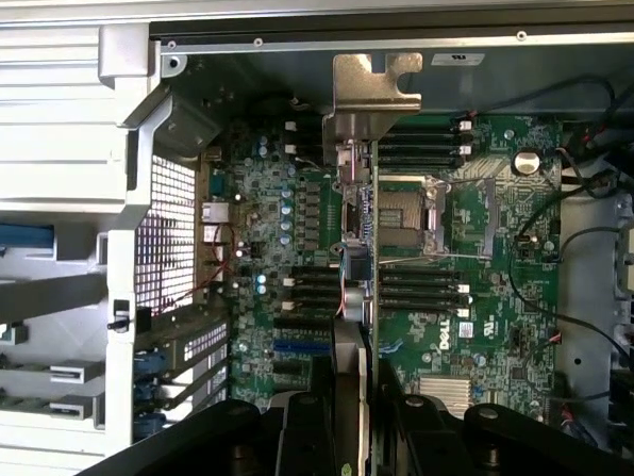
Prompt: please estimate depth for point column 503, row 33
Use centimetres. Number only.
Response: 21.3

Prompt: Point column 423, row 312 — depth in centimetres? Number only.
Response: 35.9

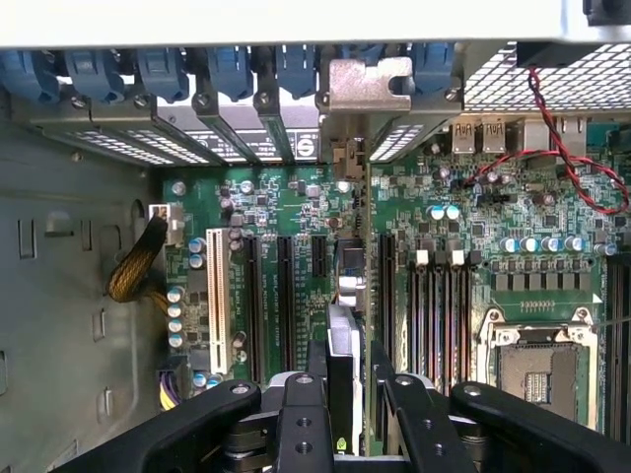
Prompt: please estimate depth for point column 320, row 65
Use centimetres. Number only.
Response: 12.3

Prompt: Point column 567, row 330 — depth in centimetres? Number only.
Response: 23.9

